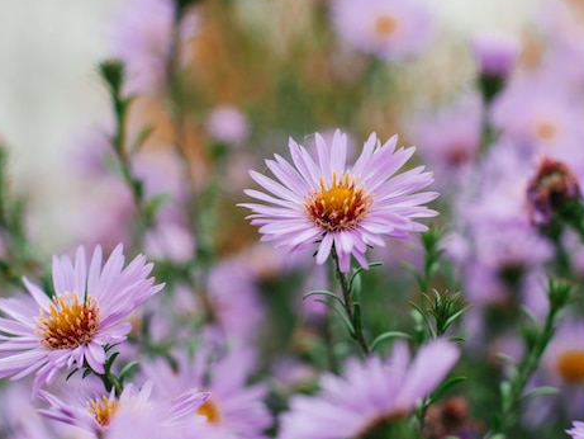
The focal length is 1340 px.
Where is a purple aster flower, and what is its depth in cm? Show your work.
Pixel: (340, 199)
Edge pixels: (241, 204), (433, 192)
Size in the image = sqrt((433 - 241)**2 + (204 - 192)**2) = 192 px
Actual size ~ 3.0 cm
Depth = focal length * actual size / size in the image = 1340 * 3.0 / 192 = 20.9 cm
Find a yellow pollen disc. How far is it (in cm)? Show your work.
Pixel: (337, 203)
Edge pixels: (307, 213), (370, 196)
Size in the image = sqrt((370 - 307)**2 + (213 - 196)**2) = 65 px
Actual size ~ 1.0 cm
Depth = focal length * actual size / size in the image = 1340 * 1.0 / 65 = 20.6 cm
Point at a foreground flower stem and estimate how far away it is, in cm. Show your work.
Pixel: (351, 307)
Edge pixels: (332, 248), (366, 354)
Size in the image = sqrt((366 - 332)**2 + (354 - 248)**2) = 111 px
Actual size ~ 1.7 cm
Depth = focal length * actual size / size in the image = 1340 * 1.7 / 111 = 20.5 cm
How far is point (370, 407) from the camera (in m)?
0.171
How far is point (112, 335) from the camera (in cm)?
19.9
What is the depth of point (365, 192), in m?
0.214
